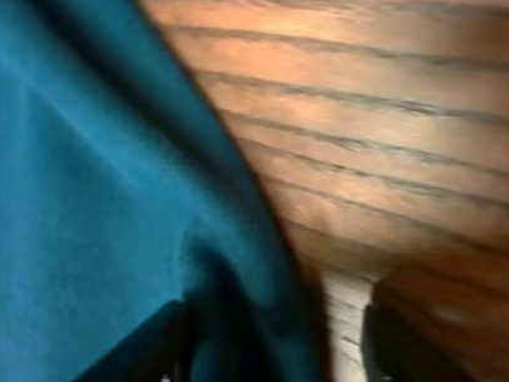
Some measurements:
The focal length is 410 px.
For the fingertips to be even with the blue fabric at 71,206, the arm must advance 0.032 metres.
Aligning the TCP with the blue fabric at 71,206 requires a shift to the left.
